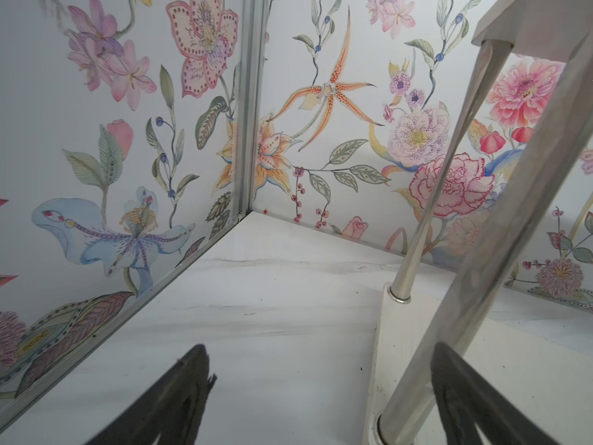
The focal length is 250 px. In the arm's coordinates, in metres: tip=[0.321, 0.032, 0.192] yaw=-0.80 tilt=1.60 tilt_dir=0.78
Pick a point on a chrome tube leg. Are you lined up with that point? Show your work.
Chrome tube leg: pixel (486, 258)
Spot straight below the gripper: below the image
Offset right in the image ≈ 0.072 m
Offset up in the image ≈ 0.032 m
Image right, in the arm's axes = (cos(yaw), sin(yaw)) = (cos(-0.80), sin(-0.80)) = (0.697, -0.717)
Image up, in the arm's axes = (-sin(yaw), cos(yaw)) = (0.717, 0.697)
Move = offset right × image right + offset up × image up = 0.072 × (0.697, -0.717) + 0.032 × (0.717, 0.697) = (0.073, -0.029) m
Target = tip + move = (0.321, 0.032) + (0.073, -0.029) = (0.394, 0.003) m
Length of the move = √(0.073² + (-0.029)²) = 0.079 m
Lined up (within 0.02 m)? 0.079 ≥ 0.02, so no
